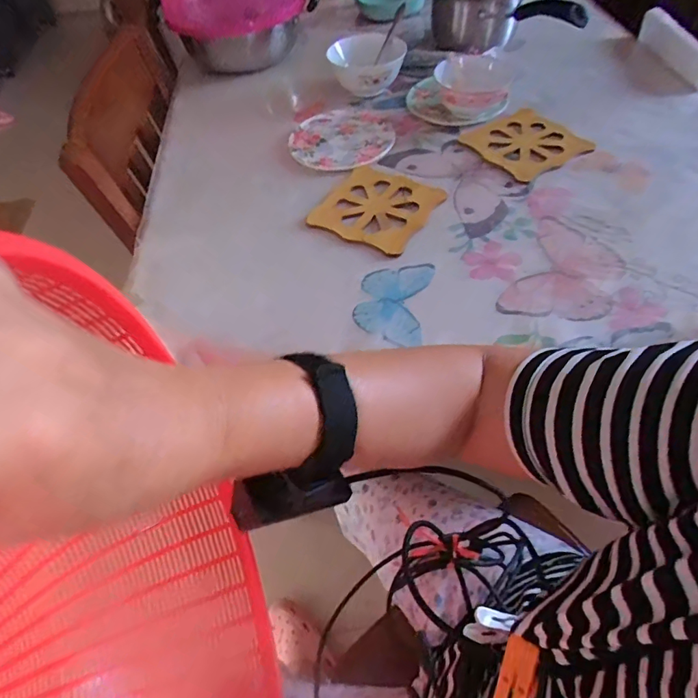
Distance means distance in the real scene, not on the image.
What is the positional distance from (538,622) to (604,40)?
3.001 ft

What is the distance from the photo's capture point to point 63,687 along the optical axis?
463mm

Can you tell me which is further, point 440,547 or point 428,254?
point 428,254

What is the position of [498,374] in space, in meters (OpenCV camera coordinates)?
(0.103, 0.018, 0.323)

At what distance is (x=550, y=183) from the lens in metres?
0.630

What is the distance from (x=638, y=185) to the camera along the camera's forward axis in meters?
0.609

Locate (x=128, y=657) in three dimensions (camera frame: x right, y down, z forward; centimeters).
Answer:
(-24.0, 33.7, 51.0)

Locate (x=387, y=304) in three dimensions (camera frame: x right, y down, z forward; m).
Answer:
(0.043, -0.050, 0.522)

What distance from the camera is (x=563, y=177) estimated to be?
63.8cm

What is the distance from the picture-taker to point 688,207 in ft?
1.934

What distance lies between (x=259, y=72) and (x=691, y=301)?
828mm

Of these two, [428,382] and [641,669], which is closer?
[641,669]

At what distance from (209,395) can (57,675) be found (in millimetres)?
461

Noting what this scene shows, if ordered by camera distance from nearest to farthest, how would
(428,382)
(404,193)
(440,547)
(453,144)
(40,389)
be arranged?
(40,389) → (428,382) → (440,547) → (404,193) → (453,144)

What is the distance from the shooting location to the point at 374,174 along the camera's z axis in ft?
2.160

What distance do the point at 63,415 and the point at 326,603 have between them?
1017 millimetres

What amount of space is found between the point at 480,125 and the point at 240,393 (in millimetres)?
672

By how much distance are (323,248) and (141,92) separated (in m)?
0.478

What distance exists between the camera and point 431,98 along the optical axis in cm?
74.8

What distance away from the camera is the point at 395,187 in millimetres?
633

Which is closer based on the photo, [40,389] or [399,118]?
[40,389]

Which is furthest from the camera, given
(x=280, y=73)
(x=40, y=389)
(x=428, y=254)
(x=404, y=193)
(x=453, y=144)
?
(x=280, y=73)

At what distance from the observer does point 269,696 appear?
51.5 cm
